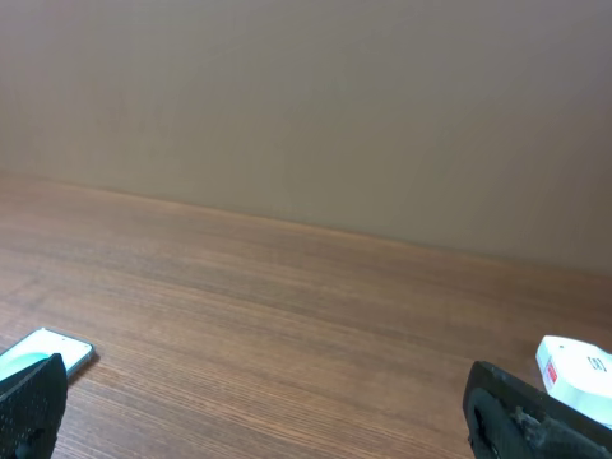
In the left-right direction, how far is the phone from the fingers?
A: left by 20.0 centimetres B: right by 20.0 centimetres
A

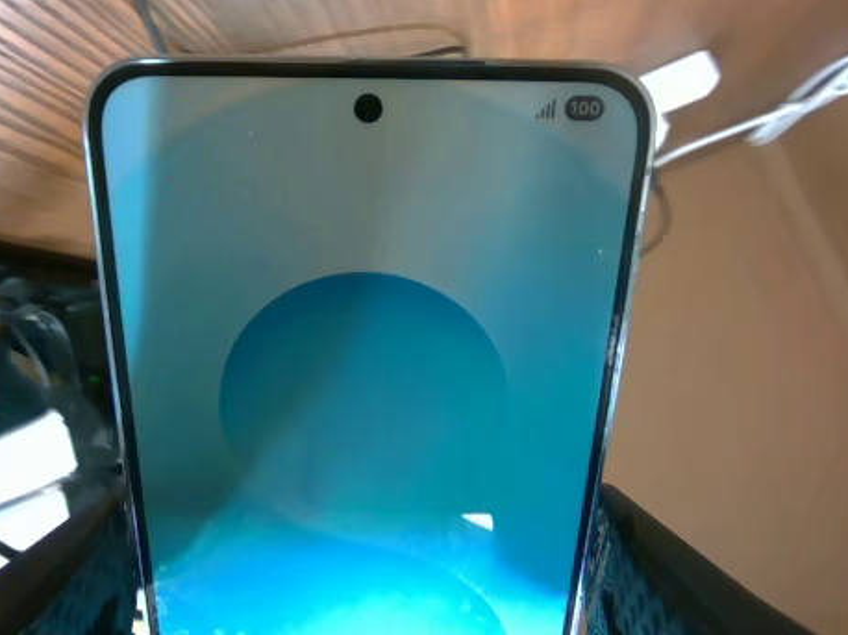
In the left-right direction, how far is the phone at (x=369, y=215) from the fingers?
right by 0.1 centimetres

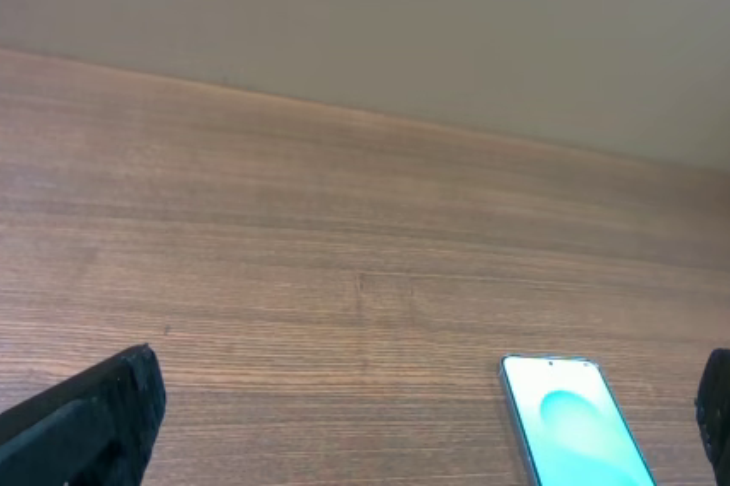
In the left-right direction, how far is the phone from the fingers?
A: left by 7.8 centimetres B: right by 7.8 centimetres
B

